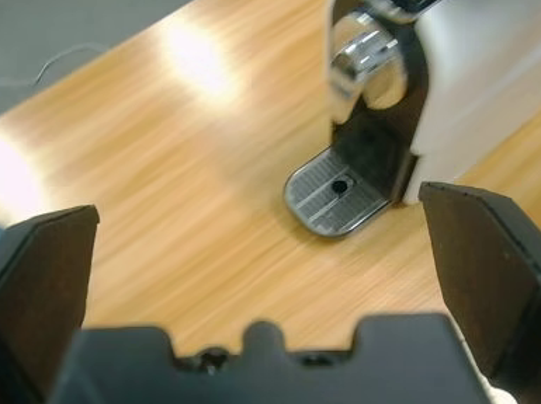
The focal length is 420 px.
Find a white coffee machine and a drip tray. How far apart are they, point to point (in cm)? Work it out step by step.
White coffee machine: at (458, 27), depth ~ 23.2 cm
Drip tray: at (328, 195), depth ~ 40.0 cm
Difference in the image plane ~ 9.0 cm
Depth difference = 40.0 - 23.2 = 16.8 cm
Straight-line distance = sqrt(difference in the image plane**2 + depth difference**2) = sqrt(9.0**2 + 16.8**2) = 19.1 cm
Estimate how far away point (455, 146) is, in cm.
34.5
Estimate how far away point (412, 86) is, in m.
0.265
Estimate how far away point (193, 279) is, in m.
0.410
